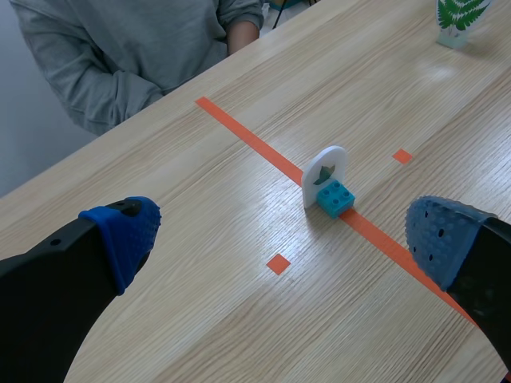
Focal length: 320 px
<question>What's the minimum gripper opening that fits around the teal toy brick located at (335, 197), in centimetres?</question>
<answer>Around 3.6 centimetres</answer>
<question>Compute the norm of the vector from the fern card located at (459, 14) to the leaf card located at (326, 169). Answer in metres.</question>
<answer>Around 0.373 metres</answer>
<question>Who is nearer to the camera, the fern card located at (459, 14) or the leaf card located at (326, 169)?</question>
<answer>The leaf card</answer>
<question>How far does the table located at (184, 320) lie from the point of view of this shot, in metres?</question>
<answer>Around 0.338 metres</answer>
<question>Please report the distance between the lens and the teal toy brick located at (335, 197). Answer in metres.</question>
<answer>Around 0.367 metres</answer>
